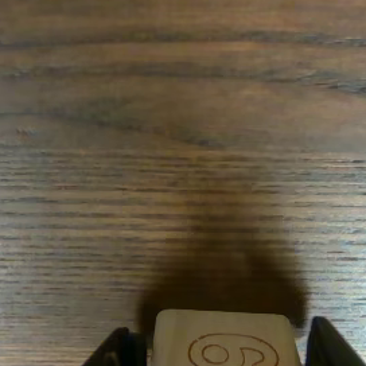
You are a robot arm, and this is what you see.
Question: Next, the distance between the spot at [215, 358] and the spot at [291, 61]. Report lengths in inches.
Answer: ~2 inches

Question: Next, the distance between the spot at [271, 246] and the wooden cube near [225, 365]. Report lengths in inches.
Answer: ~1 inch

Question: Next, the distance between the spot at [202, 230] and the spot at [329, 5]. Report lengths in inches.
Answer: ~2 inches

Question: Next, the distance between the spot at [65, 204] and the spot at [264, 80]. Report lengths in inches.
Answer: ~2 inches

